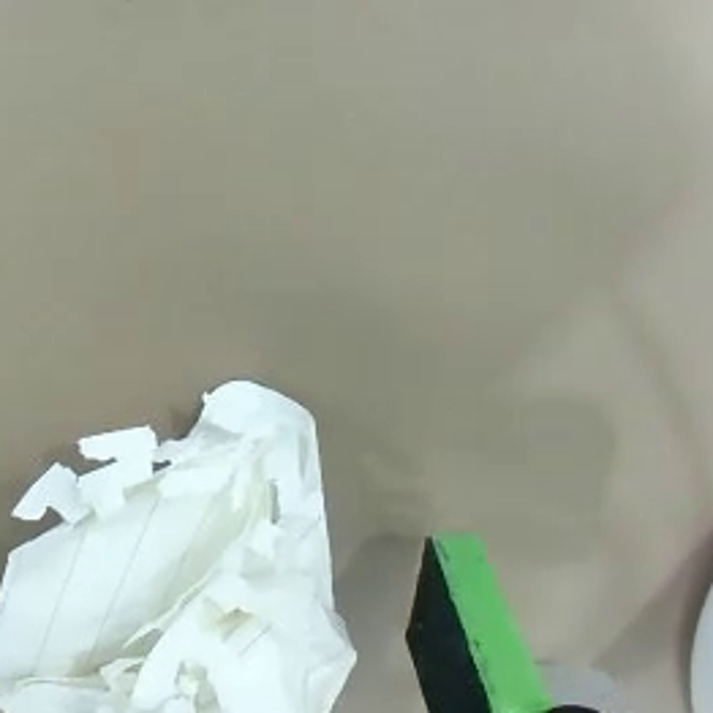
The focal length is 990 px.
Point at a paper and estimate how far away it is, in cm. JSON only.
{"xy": [167, 629], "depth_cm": 13.5}
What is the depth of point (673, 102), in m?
0.123
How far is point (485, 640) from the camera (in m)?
0.118
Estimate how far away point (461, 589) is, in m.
0.128
